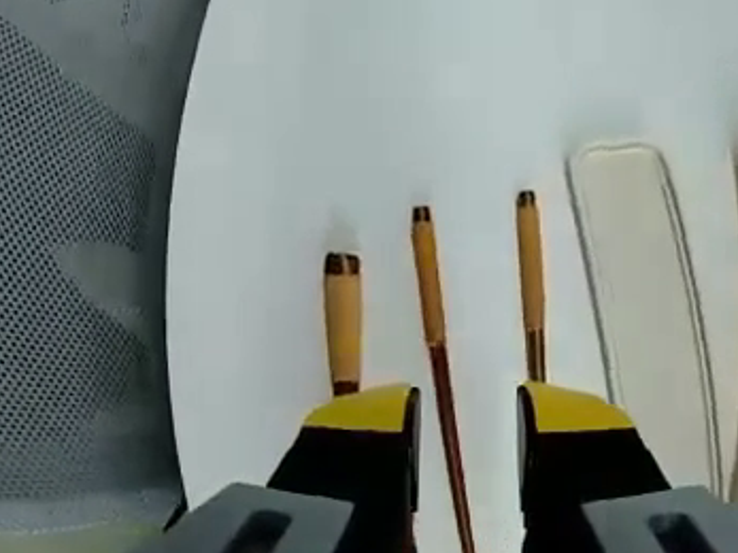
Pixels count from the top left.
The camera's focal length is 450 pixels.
Prompt: Judging by depth only, is the spoon located at [341, 322] nearer to the viewer than the surface at [118, 149]? (Y/N)
Response: Y.

Prompt: From the camera's point of view, which is nearer: the surface at [126, 235] or the cutlery case located at [645, 275]?
Response: The cutlery case located at [645, 275].

Prompt: What depth would a depth sensor at the camera report for the surface at [690, 386]?
Response: 17.4 cm.

